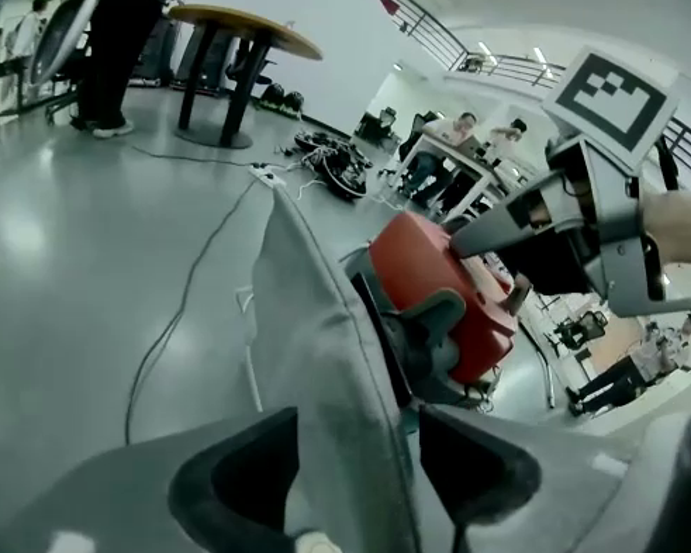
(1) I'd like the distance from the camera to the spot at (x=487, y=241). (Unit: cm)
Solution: 13.1
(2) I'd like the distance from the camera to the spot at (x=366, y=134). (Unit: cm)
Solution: 512.2
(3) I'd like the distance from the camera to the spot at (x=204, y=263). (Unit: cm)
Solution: 55.5
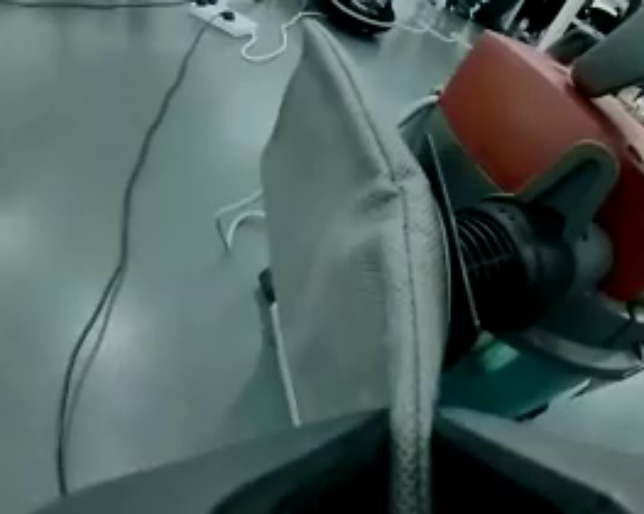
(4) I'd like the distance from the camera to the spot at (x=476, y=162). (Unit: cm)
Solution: 18.9
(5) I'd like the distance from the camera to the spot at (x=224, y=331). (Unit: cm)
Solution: 49.3
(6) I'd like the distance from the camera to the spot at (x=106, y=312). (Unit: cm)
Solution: 46.7
